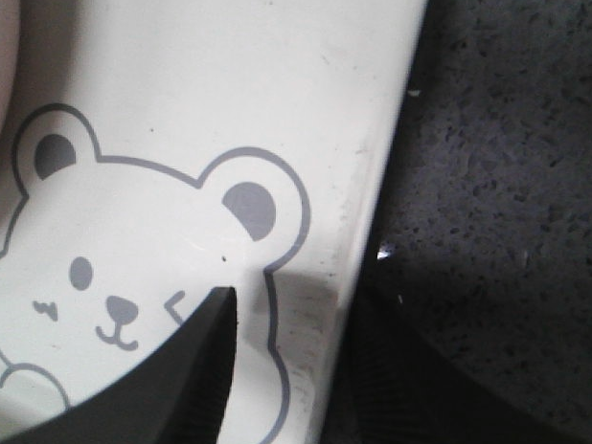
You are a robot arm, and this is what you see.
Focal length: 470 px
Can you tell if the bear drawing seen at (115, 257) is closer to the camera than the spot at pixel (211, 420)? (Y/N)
N
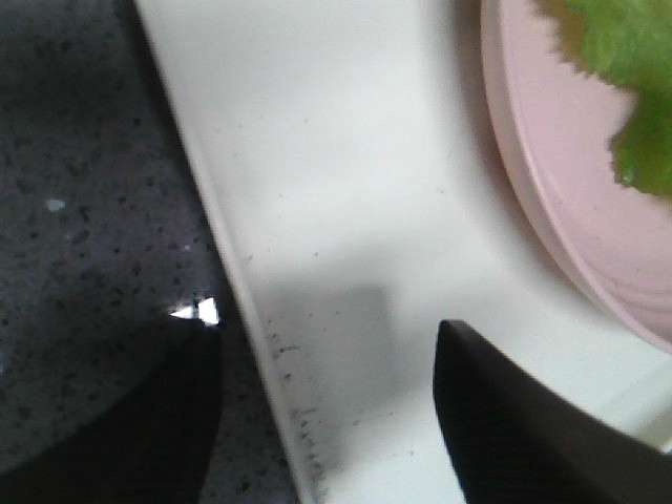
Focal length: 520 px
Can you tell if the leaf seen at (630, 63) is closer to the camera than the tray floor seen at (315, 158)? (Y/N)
N
